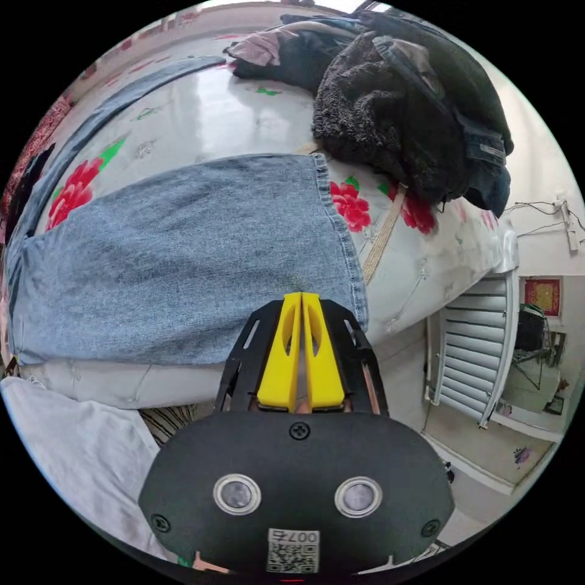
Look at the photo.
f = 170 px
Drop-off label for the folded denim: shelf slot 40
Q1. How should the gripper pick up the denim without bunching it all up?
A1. Pinch it gently by the hemmed edge and lift slowly so that the fabric stays flat.

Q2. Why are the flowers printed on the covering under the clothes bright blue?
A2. They aren't blue; the printed flowers are red with green leaves.

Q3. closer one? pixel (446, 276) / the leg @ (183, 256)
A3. leg @ (183, 256)

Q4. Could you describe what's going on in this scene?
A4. A black gripper with yellow fingers is held over a piece of blue denim clothing spread on a pale, flower-patterned surface. A pile of dark clothes lies further back. Off to the right there is a white slatted radiator, with cables on the wall near it.

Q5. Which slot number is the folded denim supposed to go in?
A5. Slot 40

